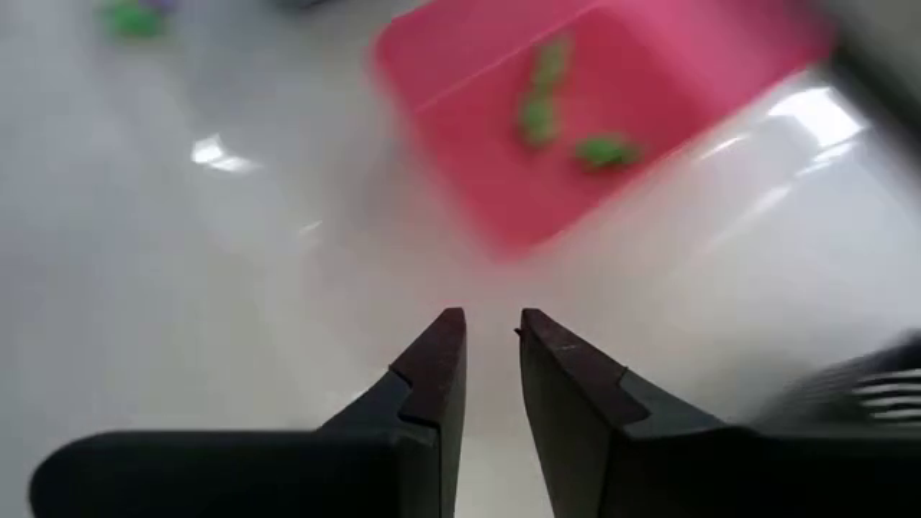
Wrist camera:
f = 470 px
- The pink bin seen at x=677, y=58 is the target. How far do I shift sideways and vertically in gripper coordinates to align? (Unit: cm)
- 12.2 centimetres right, 6.9 centimetres up
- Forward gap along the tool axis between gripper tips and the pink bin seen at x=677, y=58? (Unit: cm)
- 21.1 centimetres
